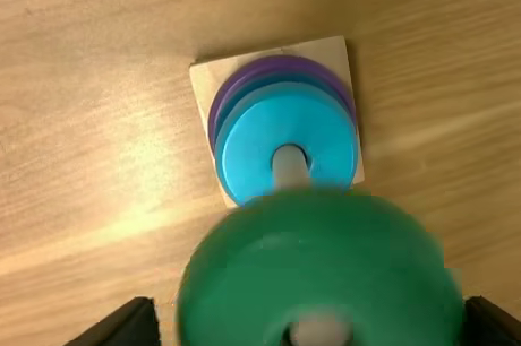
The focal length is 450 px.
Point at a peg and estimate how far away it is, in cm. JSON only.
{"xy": [289, 165], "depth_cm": 16.9}
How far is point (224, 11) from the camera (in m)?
0.240
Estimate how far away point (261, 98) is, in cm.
18.2
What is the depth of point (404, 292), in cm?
8.0
